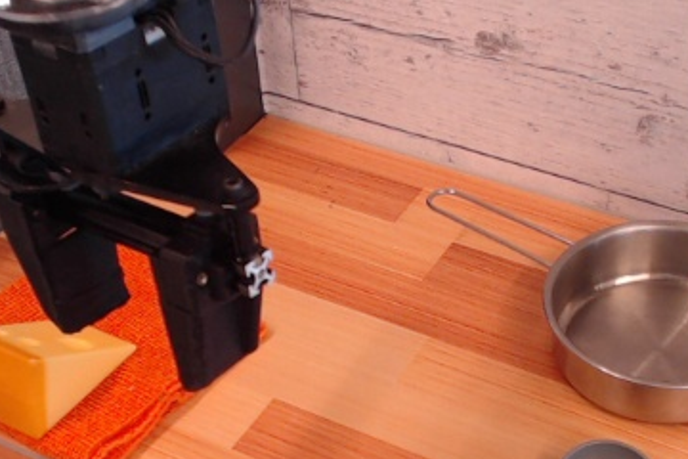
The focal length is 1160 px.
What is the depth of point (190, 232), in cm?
30.2
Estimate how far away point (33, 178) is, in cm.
33.4
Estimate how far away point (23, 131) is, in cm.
32.3
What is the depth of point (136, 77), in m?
0.295
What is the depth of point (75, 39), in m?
0.278
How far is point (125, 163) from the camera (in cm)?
30.1
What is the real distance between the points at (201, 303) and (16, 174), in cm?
7.6
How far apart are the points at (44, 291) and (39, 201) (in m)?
0.029
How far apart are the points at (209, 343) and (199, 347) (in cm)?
0.3
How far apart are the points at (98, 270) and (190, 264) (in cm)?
7.6
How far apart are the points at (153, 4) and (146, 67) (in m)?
0.016
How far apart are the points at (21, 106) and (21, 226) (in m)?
0.035
